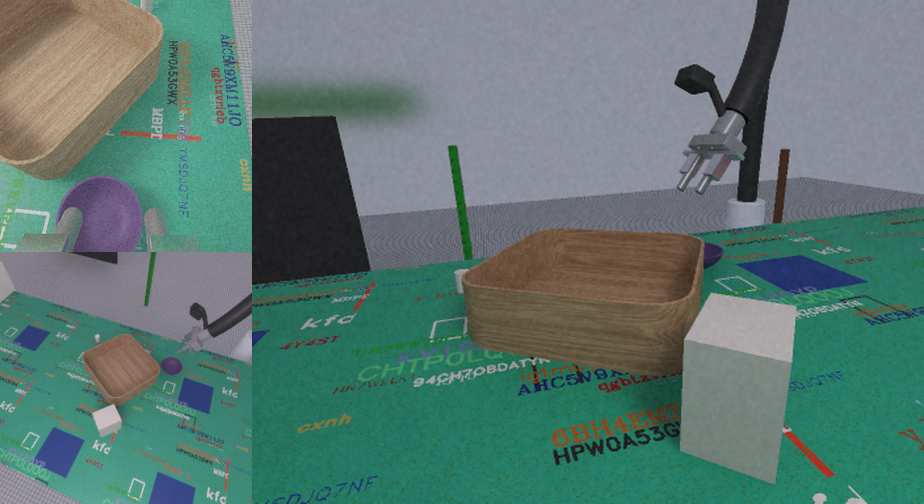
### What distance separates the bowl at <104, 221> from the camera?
241 millimetres

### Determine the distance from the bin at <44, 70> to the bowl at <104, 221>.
241 millimetres

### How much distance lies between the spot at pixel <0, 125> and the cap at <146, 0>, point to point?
303 millimetres

